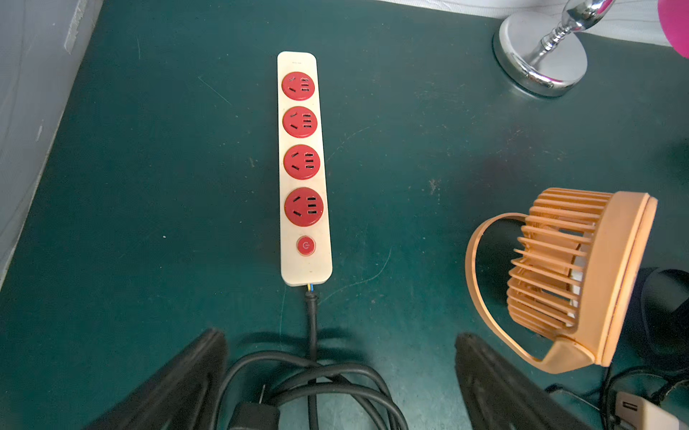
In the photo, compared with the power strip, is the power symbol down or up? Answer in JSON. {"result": "down"}
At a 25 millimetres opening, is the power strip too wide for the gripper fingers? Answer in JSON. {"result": true}
